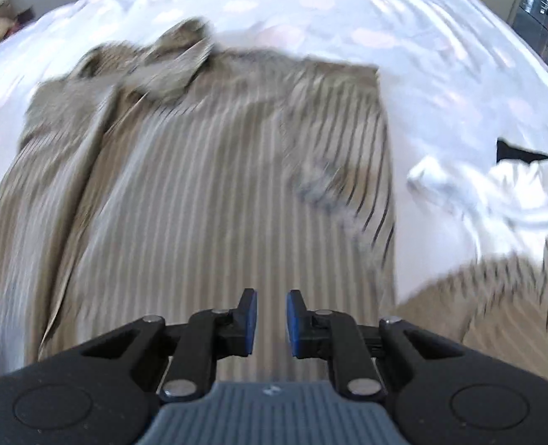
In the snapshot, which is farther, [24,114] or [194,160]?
[24,114]

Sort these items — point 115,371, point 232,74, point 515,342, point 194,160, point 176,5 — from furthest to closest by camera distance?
point 176,5 → point 232,74 → point 194,160 → point 515,342 → point 115,371

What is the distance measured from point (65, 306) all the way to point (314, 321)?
0.854ft

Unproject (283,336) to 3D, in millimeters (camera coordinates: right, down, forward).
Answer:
(7, 83, 219)

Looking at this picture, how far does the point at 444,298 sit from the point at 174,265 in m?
0.223

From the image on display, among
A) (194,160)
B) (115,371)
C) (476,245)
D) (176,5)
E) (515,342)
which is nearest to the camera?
(115,371)

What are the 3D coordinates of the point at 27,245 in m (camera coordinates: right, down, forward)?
(-0.279, 0.024, 0.275)

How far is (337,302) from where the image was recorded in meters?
0.230

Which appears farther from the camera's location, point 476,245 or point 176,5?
point 176,5

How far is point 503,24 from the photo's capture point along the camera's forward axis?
0.521 metres

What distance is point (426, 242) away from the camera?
0.249 metres

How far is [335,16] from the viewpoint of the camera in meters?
0.463

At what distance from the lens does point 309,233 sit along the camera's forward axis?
26.3 cm

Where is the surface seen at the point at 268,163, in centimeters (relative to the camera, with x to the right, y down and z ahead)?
(-0.6, -5.8, 30.2)

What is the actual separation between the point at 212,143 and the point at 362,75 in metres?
0.207

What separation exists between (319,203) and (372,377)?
8.81 inches

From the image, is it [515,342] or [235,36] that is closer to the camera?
[515,342]

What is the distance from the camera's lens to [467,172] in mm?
265

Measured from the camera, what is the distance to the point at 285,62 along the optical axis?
1.247 feet

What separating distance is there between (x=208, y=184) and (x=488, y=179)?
27.5 centimetres

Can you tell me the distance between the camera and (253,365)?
20.6cm

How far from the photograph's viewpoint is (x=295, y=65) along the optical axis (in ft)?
1.230

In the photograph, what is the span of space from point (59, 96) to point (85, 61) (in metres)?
0.080
